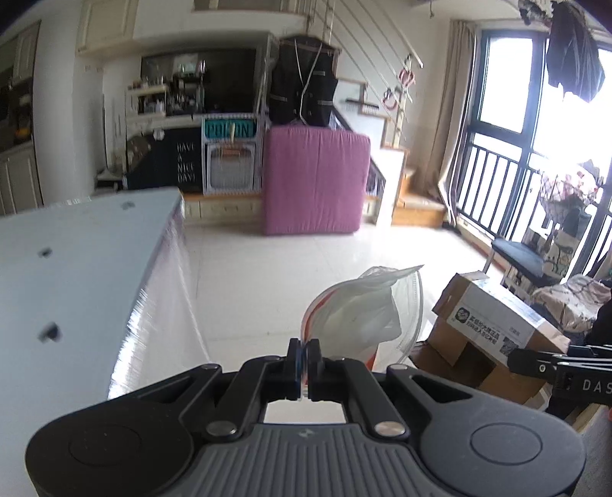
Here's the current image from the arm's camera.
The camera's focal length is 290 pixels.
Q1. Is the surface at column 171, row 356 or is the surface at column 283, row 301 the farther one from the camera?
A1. surface at column 283, row 301

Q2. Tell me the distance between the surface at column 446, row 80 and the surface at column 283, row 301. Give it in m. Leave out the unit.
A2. 2.61

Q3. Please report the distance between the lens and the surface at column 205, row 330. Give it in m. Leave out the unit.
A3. 1.23

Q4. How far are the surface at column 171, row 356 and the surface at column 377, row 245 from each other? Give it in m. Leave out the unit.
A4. 1.89

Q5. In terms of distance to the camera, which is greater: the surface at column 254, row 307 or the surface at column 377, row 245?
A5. surface at column 377, row 245

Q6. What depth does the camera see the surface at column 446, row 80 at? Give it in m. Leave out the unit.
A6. 2.05

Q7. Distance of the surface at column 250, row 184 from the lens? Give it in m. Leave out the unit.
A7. 1.96

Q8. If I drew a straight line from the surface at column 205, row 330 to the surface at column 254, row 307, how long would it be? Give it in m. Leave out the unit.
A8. 0.27

